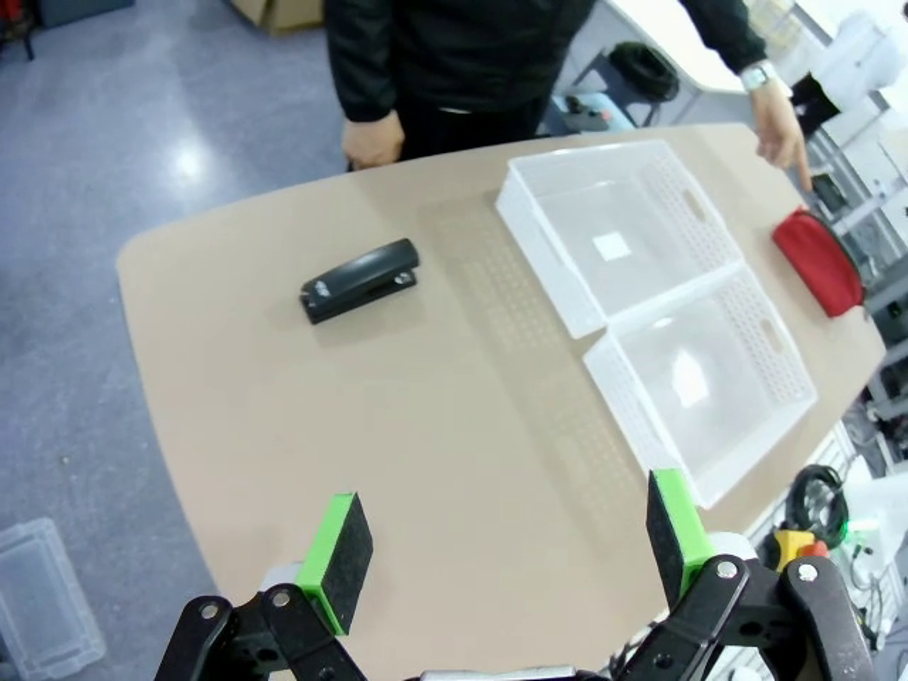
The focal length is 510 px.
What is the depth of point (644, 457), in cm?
51.8
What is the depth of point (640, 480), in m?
0.528
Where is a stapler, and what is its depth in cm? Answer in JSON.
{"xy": [362, 278], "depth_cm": 46.8}
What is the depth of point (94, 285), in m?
1.267
